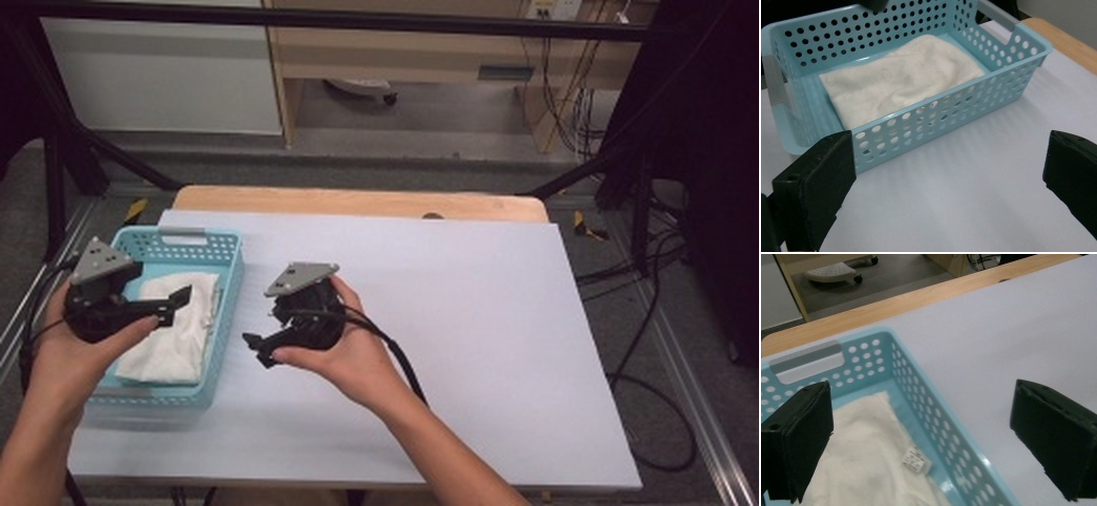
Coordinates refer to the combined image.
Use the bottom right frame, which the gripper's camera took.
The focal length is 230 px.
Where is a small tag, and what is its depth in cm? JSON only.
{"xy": [917, 459], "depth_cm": 22.3}
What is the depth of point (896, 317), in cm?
43.1
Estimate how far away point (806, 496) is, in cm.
19.8
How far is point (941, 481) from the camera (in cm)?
23.9
